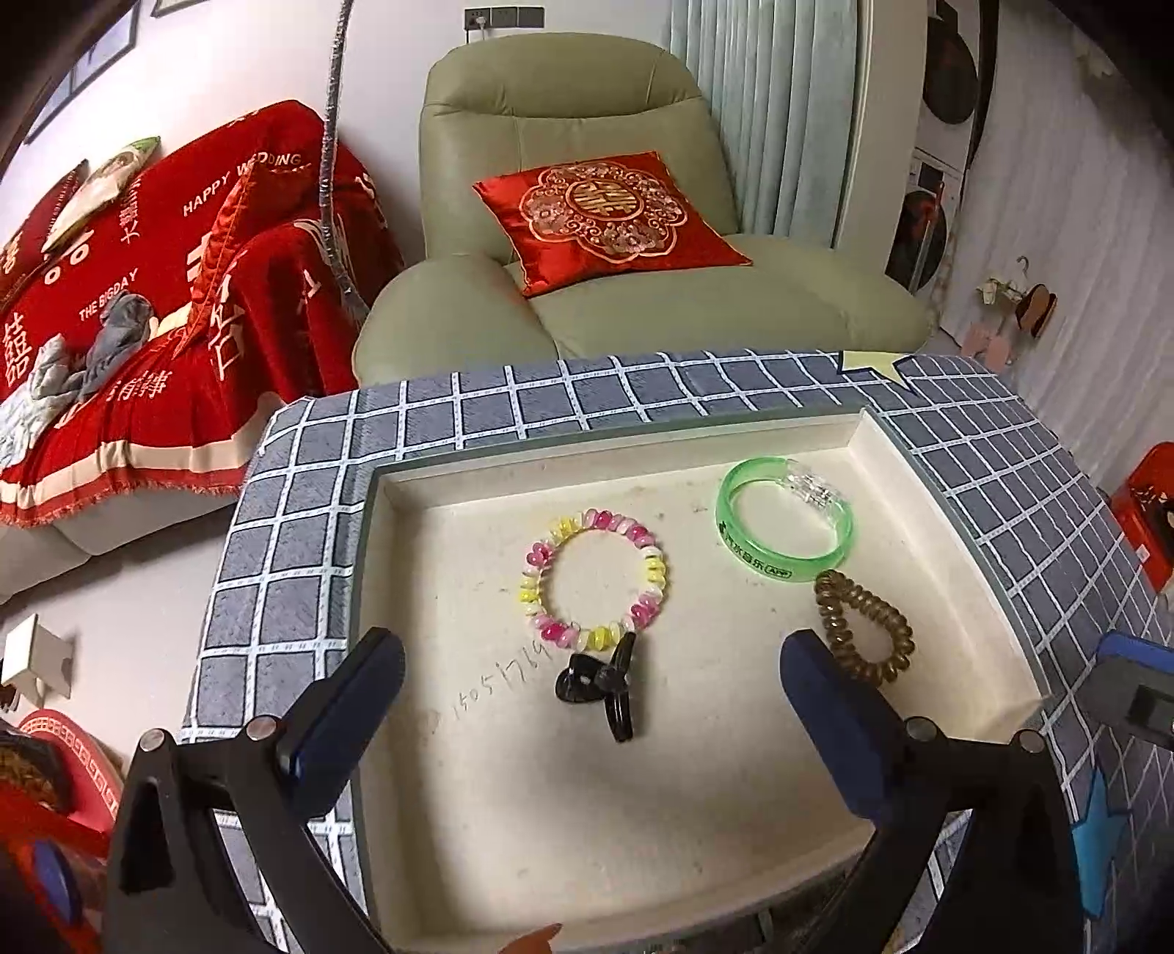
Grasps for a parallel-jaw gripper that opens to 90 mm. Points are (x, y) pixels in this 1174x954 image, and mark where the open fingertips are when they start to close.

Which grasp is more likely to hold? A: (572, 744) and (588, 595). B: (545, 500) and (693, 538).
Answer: A

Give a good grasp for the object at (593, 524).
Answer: [[503, 567], [656, 667]]

